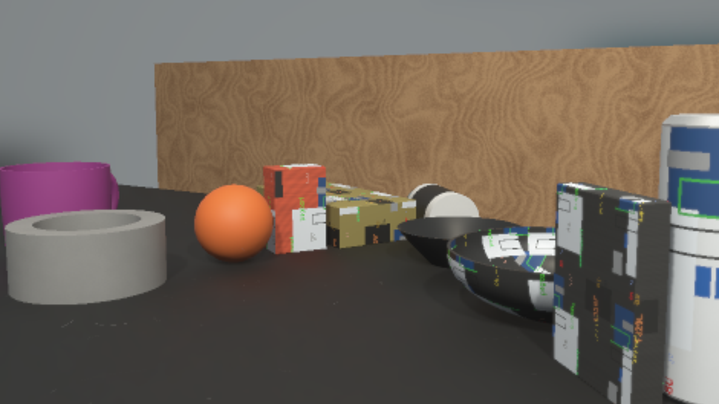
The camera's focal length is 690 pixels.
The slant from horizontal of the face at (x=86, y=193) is 89°.
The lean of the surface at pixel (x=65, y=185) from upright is 0°.
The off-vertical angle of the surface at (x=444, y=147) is 0°.
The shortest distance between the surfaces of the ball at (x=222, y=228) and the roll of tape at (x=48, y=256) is 30 millimeters.
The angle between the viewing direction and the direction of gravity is 81°.
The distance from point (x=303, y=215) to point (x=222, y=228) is 92 millimeters.
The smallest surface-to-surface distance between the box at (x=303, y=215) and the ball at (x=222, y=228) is 7 millimeters.
